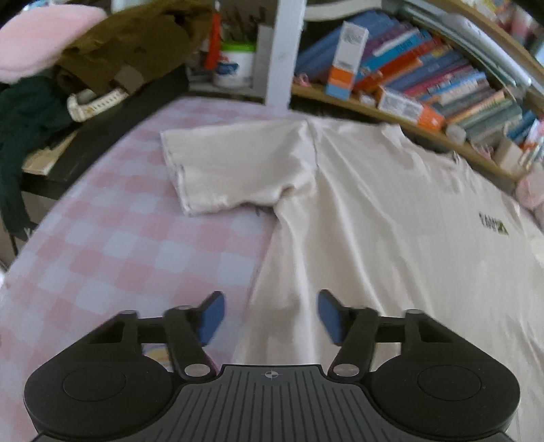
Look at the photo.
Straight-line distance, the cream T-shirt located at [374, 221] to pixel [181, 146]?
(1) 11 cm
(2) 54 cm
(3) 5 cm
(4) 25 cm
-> (4) 25 cm
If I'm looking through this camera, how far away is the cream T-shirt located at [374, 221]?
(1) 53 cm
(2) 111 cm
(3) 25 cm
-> (3) 25 cm
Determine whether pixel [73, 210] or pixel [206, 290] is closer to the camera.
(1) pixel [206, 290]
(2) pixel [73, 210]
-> (1) pixel [206, 290]
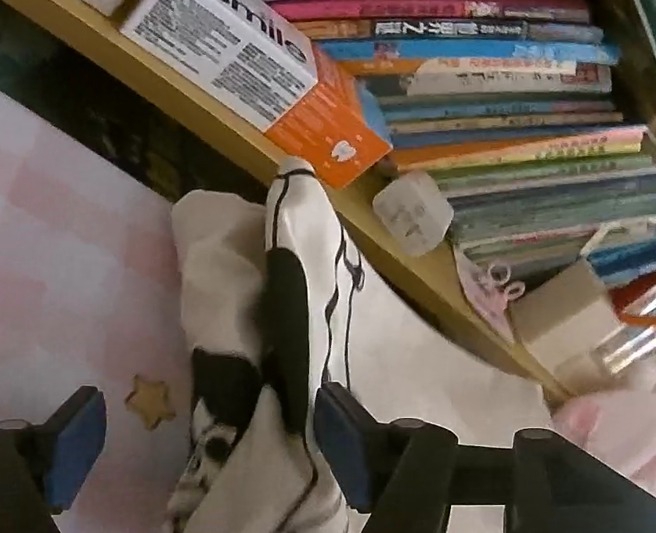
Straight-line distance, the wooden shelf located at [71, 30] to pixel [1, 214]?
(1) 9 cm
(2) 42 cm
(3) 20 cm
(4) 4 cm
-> (1) 9 cm
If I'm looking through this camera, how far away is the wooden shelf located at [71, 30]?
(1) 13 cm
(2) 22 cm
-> (2) 22 cm
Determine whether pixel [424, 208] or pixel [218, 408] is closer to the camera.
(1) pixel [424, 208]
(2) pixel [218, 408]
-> (2) pixel [218, 408]
